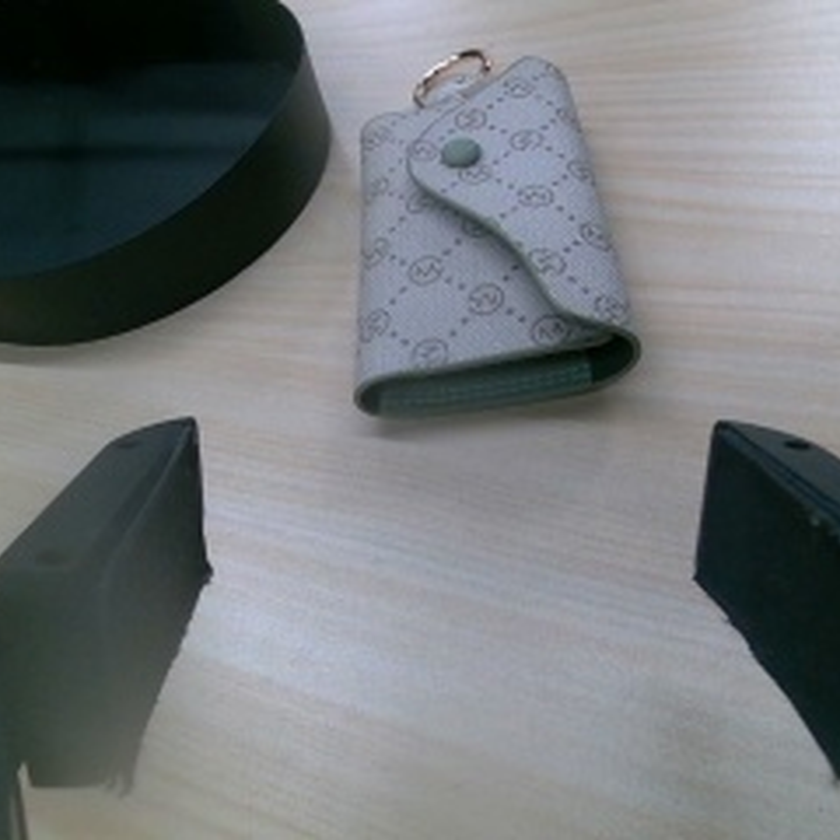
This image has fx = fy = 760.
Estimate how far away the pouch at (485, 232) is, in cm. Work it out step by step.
True size ≈ 6.3 cm
Edges: (362, 232), (610, 232)
Apparent size = 610 - 362 = 248 px
Depth = focal length · true size / apparent size = 760 · 6.3 / 248 = 19.3 cm
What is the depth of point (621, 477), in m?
0.164
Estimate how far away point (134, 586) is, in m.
0.077
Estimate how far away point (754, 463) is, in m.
0.085
